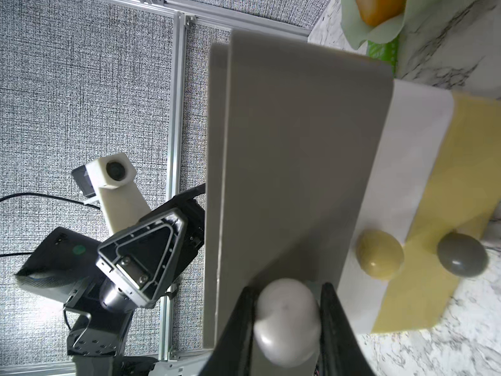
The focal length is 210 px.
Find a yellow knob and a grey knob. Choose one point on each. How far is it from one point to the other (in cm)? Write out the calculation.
Yellow knob: pixel (379, 248), depth ≈ 13.3 cm
Grey knob: pixel (462, 253), depth ≈ 14.7 cm
Difference across the image ≈ 6.4 cm
Depth difference = 14.7 − 13.3 = 1.4 cm
Distance = √(difference across the image² + depth difference²) = √(6.4² + 1.4²) = 6.6 cm
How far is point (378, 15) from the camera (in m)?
0.242
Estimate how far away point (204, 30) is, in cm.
65.4
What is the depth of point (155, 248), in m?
0.180
